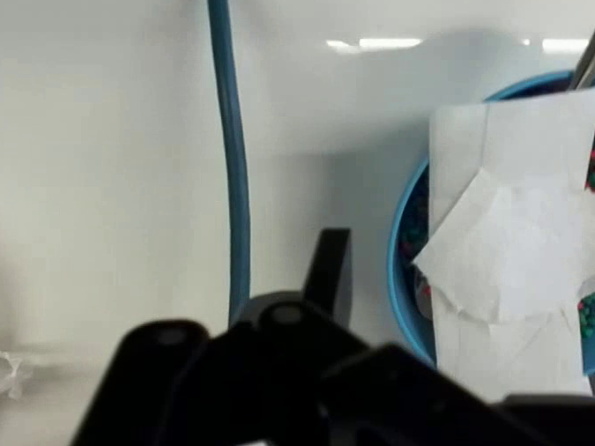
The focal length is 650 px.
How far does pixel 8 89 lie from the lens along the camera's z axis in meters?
0.305

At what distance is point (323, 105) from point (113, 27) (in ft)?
0.330

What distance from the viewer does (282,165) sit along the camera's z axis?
0.335m

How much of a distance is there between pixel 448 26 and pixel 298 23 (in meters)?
0.076

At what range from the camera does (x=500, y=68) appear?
0.329 m

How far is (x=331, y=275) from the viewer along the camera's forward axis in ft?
0.435

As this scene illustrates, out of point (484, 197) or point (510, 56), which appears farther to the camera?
point (510, 56)

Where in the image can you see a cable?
(231, 142)

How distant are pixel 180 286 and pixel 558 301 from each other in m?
0.196

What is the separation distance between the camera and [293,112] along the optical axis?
324mm

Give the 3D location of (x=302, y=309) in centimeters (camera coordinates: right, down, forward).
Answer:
(0.1, 1.6, 11.9)

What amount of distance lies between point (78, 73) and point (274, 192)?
0.346 feet

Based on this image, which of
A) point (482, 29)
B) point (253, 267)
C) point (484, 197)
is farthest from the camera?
point (253, 267)

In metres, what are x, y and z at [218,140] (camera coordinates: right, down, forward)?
(-0.038, -0.041, 0.325)

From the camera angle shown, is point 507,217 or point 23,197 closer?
point 507,217

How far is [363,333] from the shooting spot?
0.383 metres

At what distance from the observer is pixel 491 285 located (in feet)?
0.966

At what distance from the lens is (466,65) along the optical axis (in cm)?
32.6
